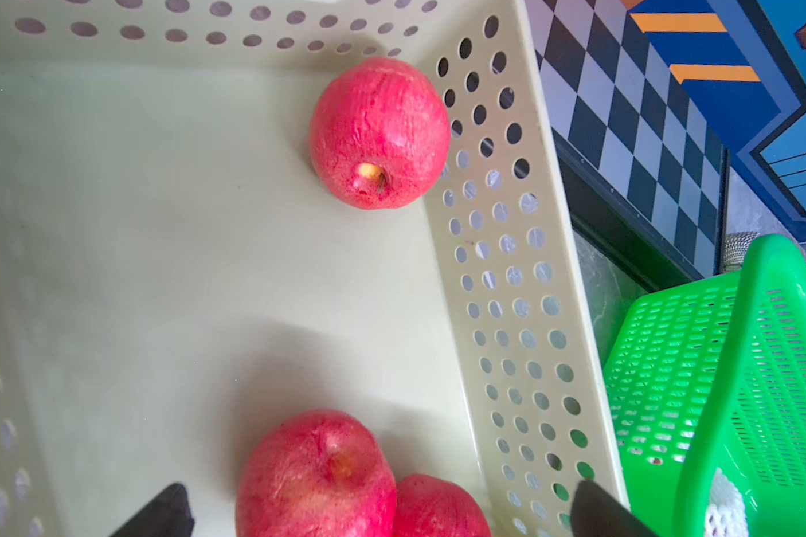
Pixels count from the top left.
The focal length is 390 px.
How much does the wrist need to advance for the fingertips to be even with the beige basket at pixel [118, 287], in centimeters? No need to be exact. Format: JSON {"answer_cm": 7}
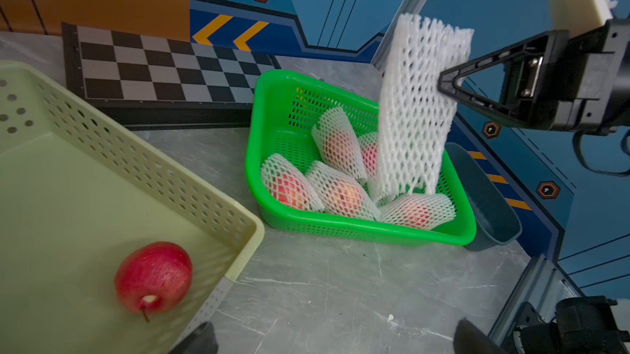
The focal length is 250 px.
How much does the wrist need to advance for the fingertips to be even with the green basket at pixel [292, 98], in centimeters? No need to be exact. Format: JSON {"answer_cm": 39}
